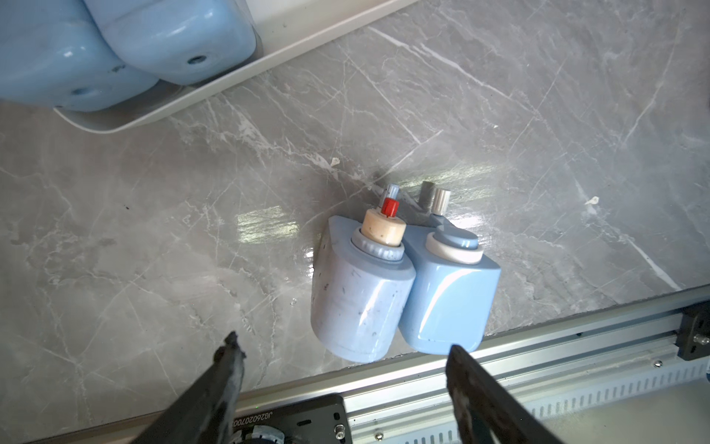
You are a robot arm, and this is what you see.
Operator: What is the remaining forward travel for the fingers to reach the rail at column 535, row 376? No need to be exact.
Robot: That'd be 0.12 metres.
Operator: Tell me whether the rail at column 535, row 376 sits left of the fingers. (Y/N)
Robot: N.
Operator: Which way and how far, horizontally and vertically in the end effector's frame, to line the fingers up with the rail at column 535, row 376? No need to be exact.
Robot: Move 0.22 metres to the right and 0.20 metres down.
